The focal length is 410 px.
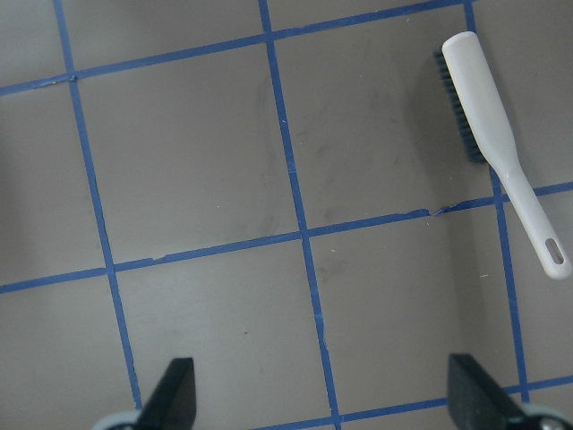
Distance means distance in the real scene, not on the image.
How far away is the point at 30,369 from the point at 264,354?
30.1 cm

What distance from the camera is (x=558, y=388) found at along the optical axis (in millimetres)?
518

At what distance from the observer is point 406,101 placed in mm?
493

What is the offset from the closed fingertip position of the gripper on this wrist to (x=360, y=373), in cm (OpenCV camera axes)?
(7.5, 14.3, 36.2)

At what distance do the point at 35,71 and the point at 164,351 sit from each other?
1.239 ft

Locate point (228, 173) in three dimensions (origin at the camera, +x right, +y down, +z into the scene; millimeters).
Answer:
(-77, -47, 504)

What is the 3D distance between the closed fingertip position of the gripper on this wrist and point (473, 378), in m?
0.06

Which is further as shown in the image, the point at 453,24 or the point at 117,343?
the point at 117,343

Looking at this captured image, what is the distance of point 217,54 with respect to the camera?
19.36 inches

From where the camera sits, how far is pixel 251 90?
1.623 feet

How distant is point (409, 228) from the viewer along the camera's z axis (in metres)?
0.51

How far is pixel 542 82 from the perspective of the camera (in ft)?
1.60

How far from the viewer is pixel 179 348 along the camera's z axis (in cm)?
52.3

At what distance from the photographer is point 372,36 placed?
487 mm

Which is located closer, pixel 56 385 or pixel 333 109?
pixel 333 109

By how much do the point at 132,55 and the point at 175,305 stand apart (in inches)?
12.09

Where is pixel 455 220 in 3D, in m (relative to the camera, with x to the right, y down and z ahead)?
(0.199, 0.010, 0.505)

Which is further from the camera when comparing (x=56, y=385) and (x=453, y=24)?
(x=56, y=385)

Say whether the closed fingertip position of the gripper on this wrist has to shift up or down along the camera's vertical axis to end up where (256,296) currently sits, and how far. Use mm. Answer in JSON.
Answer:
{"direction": "down", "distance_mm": 46}

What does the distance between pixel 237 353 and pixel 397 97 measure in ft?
1.22

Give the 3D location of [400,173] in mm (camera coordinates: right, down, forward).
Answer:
(132, -47, 501)

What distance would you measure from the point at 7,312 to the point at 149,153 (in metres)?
0.27

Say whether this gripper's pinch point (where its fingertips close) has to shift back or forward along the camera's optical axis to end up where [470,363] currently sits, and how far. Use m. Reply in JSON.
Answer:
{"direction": "back", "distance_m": 0.023}

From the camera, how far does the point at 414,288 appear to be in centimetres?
51.2

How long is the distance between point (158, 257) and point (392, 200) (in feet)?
0.97
